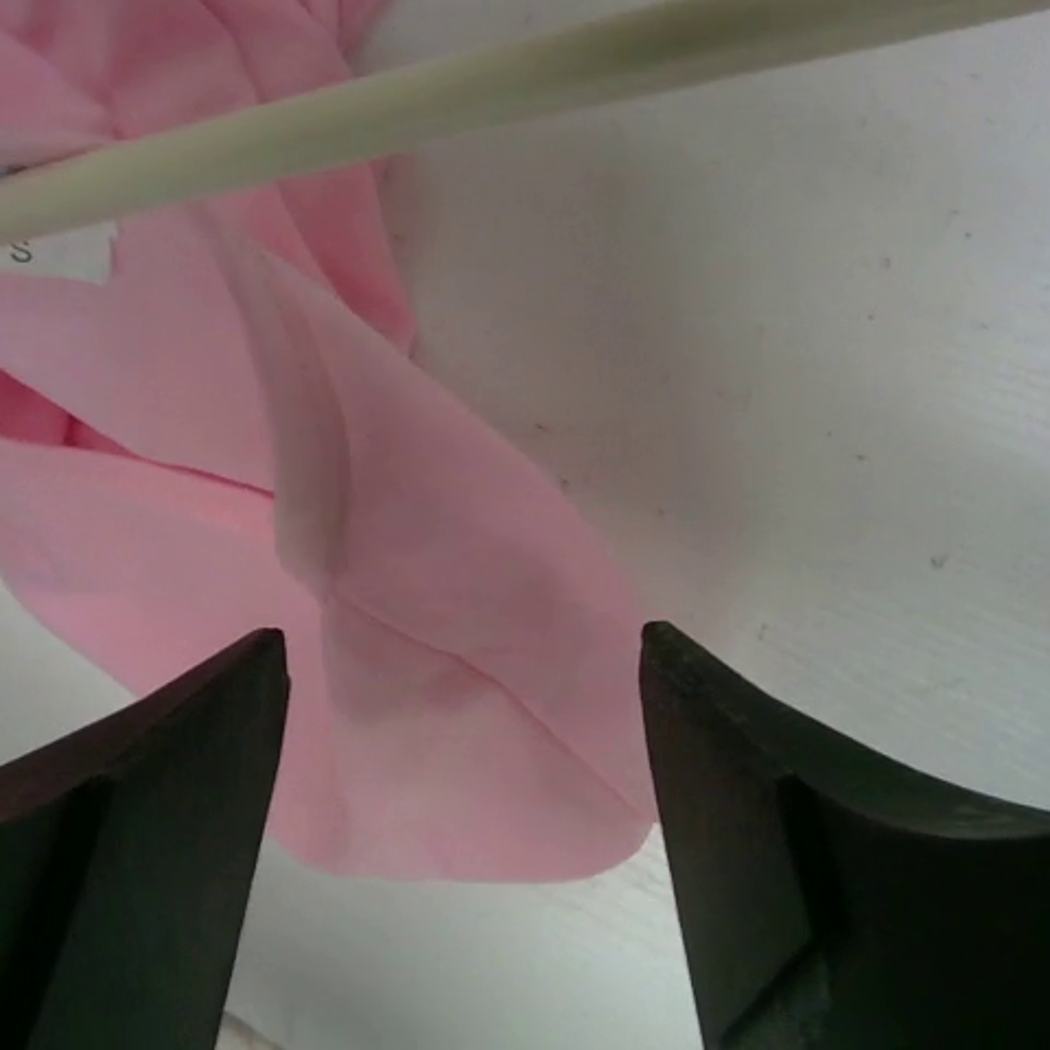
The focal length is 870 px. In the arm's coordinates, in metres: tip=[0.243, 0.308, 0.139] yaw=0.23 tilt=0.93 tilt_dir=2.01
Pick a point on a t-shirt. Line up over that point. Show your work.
T-shirt: pixel (449, 659)
Going straight down, the gripper lands at: (571, 606)
Gap right in the image ≈ -0.035 m
Gap up in the image ≈ -0.015 m
Image right, in the arm's axes = (cos(yaw), sin(yaw)) = (cos(0.23), sin(0.23)) = (0.974, 0.228)
Image up, in the arm's axes = (-sin(yaw), cos(yaw)) = (-0.228, 0.974)
Move = gap right × image right + gap up × image up = -0.035 × (0.974, 0.228) + (-0.015) × (-0.228, 0.974) = (-0.031, -0.023) m
Goal = tip + move = (0.243, 0.308) + (-0.031, -0.023) = (0.212, 0.285) m
Distance to move = √((-0.031)² + (-0.023)²) = 0.039 m
Lined up before the move (within 0.02 m)? 0.039 ≥ 0.02, so no
